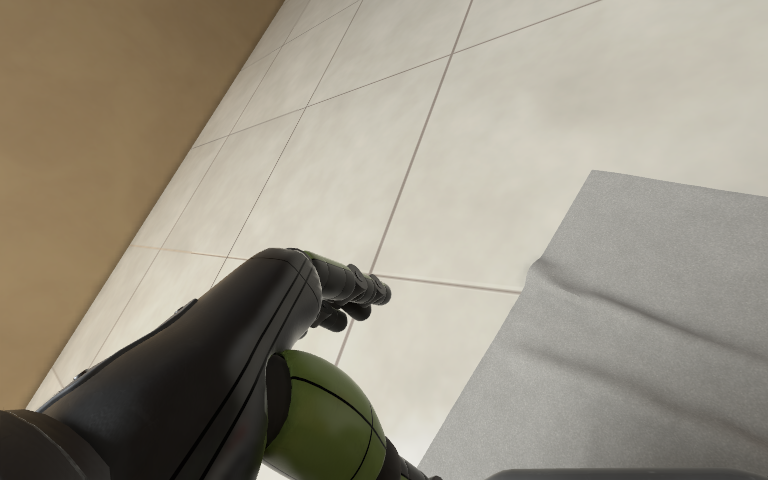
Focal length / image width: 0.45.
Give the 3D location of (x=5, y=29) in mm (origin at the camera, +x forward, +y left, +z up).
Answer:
(1467, 1535, 854)

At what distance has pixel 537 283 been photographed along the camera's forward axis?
483 millimetres

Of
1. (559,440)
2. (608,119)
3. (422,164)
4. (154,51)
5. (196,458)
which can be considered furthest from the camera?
(154,51)

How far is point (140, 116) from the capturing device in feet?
5.977

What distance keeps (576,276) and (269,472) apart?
0.579 meters

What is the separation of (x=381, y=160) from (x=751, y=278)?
2.164 feet

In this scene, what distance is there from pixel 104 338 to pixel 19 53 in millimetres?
1237

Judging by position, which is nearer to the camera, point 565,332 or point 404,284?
point 565,332

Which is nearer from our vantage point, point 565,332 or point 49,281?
point 565,332

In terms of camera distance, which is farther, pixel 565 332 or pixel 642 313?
pixel 565 332

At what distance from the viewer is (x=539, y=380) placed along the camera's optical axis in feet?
1.421

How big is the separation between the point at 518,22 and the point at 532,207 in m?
0.499

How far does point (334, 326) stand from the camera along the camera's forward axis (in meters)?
0.221

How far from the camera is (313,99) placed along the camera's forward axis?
129.0 cm

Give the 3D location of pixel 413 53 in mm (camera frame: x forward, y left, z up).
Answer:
(1016, -83, 524)

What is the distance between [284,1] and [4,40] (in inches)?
59.52

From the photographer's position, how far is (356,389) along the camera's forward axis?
0.104 meters

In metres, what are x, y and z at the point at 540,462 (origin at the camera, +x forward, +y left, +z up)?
(0.397, -0.172, -0.244)

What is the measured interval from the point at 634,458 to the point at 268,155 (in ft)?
4.107

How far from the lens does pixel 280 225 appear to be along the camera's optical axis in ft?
3.261

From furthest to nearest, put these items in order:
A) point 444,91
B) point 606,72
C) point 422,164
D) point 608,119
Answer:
point 444,91
point 422,164
point 606,72
point 608,119

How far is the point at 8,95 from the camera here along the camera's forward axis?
58.17 inches

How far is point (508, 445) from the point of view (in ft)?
1.387
